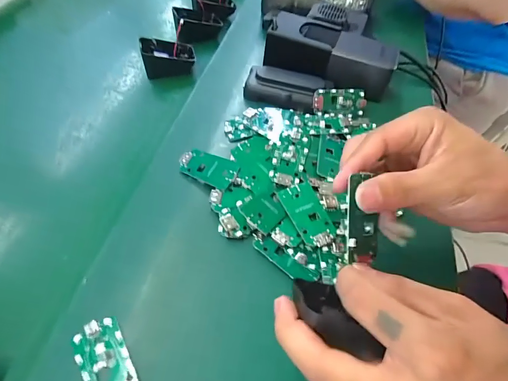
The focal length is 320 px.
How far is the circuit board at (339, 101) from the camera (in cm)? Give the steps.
Edges: (312, 101), (366, 101)
Actual size ≈ 6.3 cm
Apparent size = 366 − 312 = 54 px
Depth = focal length × actual size ÷ apparent size = 320 × 6.3 ÷ 54 = 37.3 cm
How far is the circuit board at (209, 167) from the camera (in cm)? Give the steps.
Edges: (180, 158), (235, 178)
Actual size ≈ 5.7 cm
Apparent size = √((235 − 180)² + (178 − 158)²) = 59 px
Depth = focal length × actual size ÷ apparent size = 320 × 5.7 ÷ 59 = 30.9 cm
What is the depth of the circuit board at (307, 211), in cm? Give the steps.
Edges: (291, 186), (327, 244)
Actual size ≈ 6.0 cm
Apparent size = √((327 − 291)² + (244 − 186)²) = 68 px
Depth = focal length × actual size ÷ apparent size = 320 × 6.0 ÷ 68 = 28.2 cm
